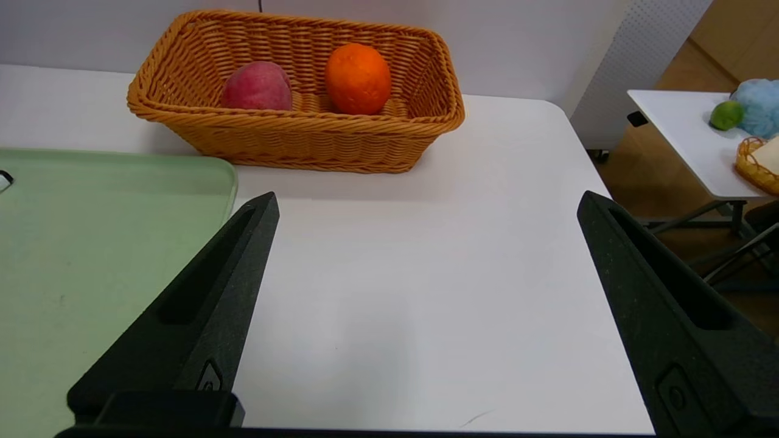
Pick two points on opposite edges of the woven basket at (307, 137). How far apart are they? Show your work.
Actual size ≈ 29.3 cm
Edges: (134, 78), (463, 107)
Apparent size = √((463 − 134)² + (107 − 78)²) = 330 px
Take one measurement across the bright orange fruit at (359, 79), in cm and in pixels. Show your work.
Actual size ≈ 7.0 cm
Edges: (325, 79), (391, 79)
Apparent size = 391 − 325 = 66 px
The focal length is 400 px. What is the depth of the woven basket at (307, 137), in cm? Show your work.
Depth = focal length × actual size ÷ apparent size = 400 × 29.3 ÷ 330 = 35.5 cm
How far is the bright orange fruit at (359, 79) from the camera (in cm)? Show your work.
Depth = focal length × actual size ÷ apparent size = 400 × 7.0 ÷ 66 = 42.4 cm
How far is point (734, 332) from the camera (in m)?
0.075
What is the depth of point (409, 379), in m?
0.286
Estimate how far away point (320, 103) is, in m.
0.479
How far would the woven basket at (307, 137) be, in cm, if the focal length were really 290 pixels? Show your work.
Depth = focal length × actual size ÷ apparent size = 290 × 29.3 ÷ 330 = 25.7 cm
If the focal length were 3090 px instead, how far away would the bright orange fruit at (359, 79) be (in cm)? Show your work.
Depth = focal length × actual size ÷ apparent size = 3090 × 7.0 ÷ 66 = 327.7 cm
